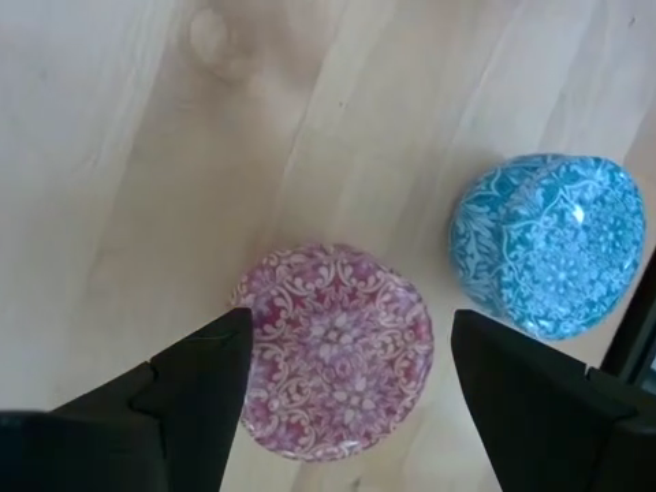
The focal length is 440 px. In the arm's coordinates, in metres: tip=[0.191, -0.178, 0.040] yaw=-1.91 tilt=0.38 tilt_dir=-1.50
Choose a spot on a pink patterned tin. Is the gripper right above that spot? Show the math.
Pink patterned tin: pixel (334, 347)
Going straight down, the gripper lands at: (341, 320)
Offset right in the image ~ -0.002 m
Offset up in the image ~ -0.007 m
Image right, in the arm's axes = (cos(yaw), sin(yaw)) = (cos(-1.91), sin(-1.91)) = (-0.333, -0.943)
Image up, in the arm's axes = (-sin(yaw), cos(yaw)) = (0.943, -0.333)
Move = offset right * image right + offset up * image up = -0.002 * (-0.333, -0.943) + (-0.007) * (0.943, -0.333) = (-0.006, 0.004) m
Goal = tip + move = (0.191, -0.178) + (-0.006, 0.004) = (0.185, -0.174) m
Length of the move = sqrt((-0.006)**2 + 0.004**2) = 0.007 m
Lined up (within 0.02 m)? 0.007 < 0.02, so yes
